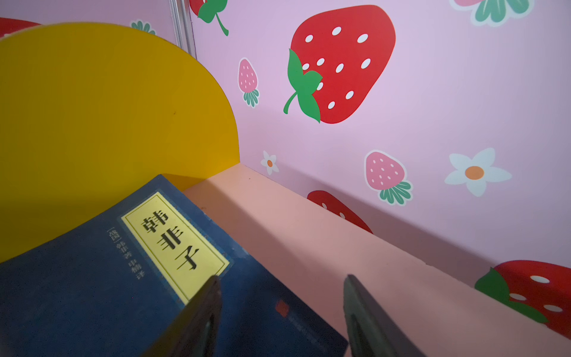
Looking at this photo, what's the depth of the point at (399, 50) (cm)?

It's about 27.3 centimetres away.

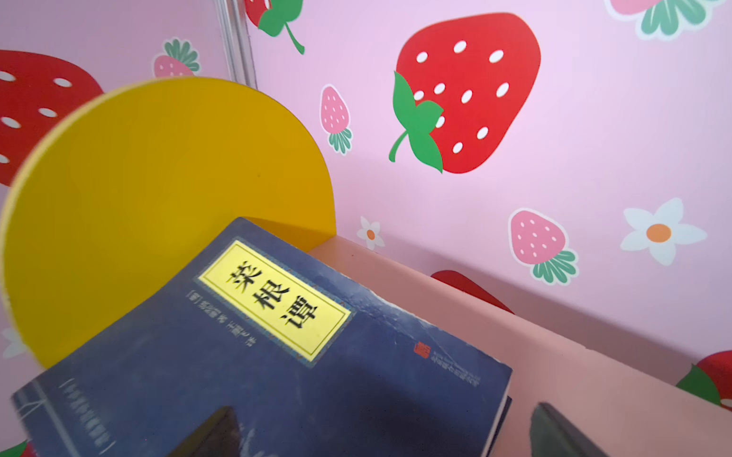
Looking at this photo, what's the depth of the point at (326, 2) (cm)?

It's about 46.5 centimetres away.

